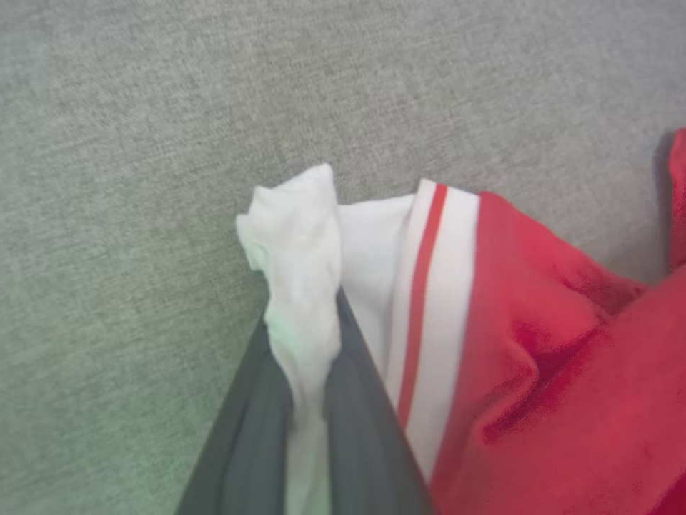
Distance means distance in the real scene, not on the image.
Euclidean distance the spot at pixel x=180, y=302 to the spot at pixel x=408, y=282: 0.063 m
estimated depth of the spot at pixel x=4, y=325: 0.084 m
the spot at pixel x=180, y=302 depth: 0.093 m
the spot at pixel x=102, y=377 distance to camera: 0.089 m
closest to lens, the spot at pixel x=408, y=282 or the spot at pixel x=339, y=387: The spot at pixel x=339, y=387
